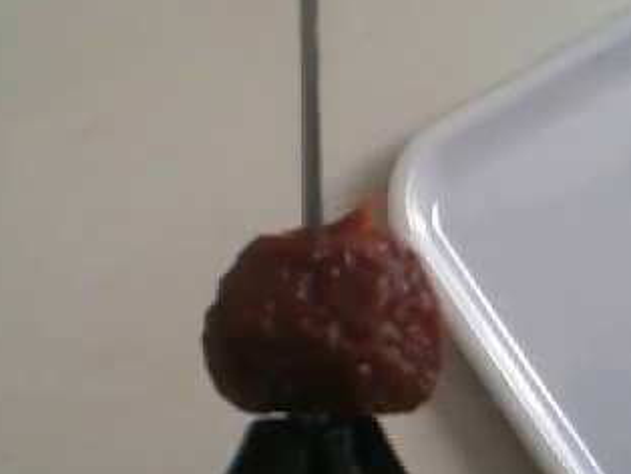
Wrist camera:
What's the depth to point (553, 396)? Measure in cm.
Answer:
around 30 cm
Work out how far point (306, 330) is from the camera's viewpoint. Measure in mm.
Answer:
around 106 mm
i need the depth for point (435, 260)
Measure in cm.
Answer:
around 29 cm
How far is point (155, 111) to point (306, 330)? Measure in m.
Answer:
around 0.20 m
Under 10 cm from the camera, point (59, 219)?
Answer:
no
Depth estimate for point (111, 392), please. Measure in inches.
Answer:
around 11 in
